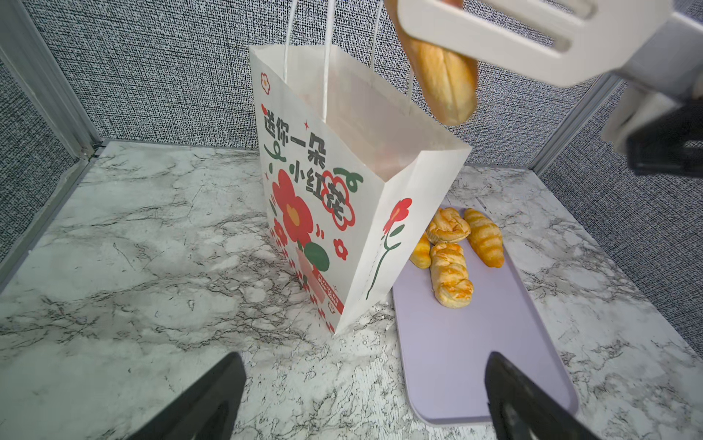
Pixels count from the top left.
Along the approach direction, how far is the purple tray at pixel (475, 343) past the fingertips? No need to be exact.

about 21cm

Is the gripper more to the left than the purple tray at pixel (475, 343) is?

yes

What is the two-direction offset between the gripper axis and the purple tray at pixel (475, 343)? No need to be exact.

18cm to the right, 24cm down

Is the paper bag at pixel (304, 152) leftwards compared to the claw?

yes

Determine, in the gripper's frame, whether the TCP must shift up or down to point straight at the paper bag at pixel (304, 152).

up

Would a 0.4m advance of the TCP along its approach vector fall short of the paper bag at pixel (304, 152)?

no

